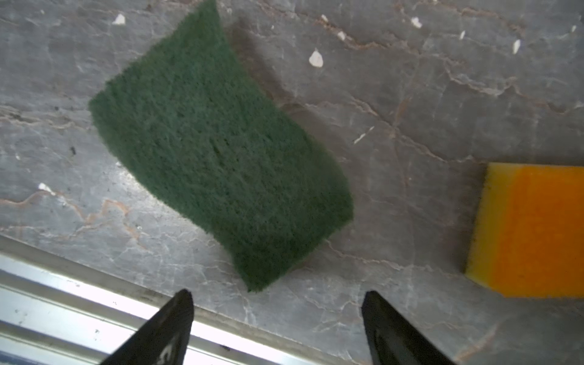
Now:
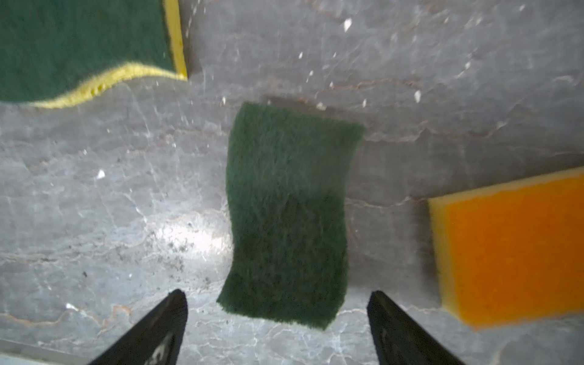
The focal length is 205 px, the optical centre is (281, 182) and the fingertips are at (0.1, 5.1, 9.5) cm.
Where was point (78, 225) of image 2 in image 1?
[74, 81]
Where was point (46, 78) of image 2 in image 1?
out of view
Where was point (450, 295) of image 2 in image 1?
[482, 262]
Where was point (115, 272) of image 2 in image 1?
[116, 158]
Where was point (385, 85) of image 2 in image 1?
[490, 21]
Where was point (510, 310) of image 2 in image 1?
[539, 284]
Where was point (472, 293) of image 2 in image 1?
[512, 261]
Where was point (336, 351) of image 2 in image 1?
[352, 299]
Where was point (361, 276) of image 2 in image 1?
[400, 228]
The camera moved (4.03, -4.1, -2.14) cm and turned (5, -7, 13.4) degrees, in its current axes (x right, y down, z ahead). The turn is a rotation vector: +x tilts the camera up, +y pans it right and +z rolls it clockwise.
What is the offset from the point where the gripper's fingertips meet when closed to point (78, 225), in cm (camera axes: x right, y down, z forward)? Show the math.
In image 1: (74, 81)
Lens distortion: small, but non-square pixels can throw off triangulation
Depth by eye ≈ 13.8 cm
Right of the camera ≈ -13.7 cm
Down from the camera ≈ 2.7 cm
From the fingertips = (right, down, depth) - fingertips = (-13.7, 2.7, 13.8) - (0.1, 5.1, 9.5) = (-13.8, -2.4, 4.3) cm
If I closed now, would that point be between the fingertips? no
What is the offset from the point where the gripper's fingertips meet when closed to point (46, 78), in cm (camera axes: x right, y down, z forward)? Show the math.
In image 1: out of view, so can't triangulate
Depth by eye ≈ 10.8 cm
Right of the camera ≈ -12.4 cm
Down from the camera ≈ -5.2 cm
From the fingertips = (right, down, depth) - fingertips = (-12.4, -5.2, 10.8) - (0.1, 5.1, 9.5) = (-12.5, -10.3, 1.3) cm
If I closed now, would that point be between the fingertips? no
